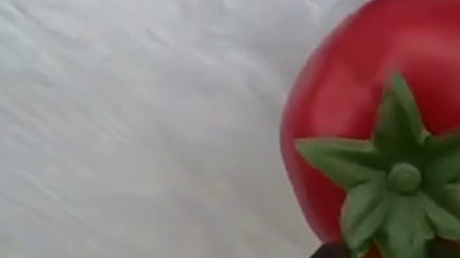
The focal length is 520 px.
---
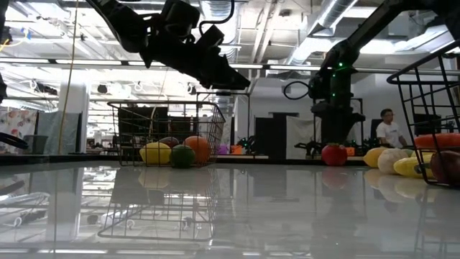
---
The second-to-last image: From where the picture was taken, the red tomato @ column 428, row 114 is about 9.9 cm away.
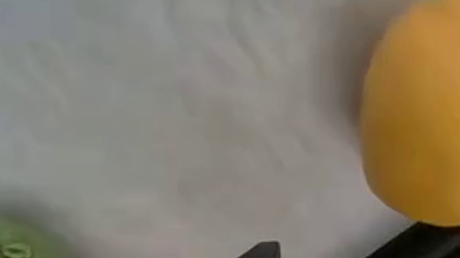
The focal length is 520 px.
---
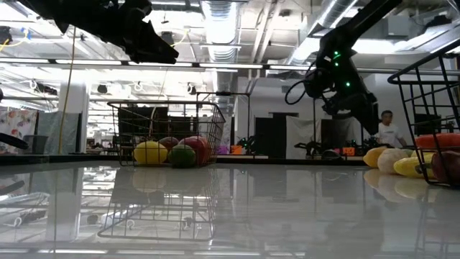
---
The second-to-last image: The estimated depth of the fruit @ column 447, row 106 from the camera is 13.4 cm.
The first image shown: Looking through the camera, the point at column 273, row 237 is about 18.5 cm away.
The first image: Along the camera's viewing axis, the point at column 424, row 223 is 9.3 cm out.
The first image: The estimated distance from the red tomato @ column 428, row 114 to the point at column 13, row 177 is 16.3 cm.
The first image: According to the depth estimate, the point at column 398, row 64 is 10.1 cm from the camera.
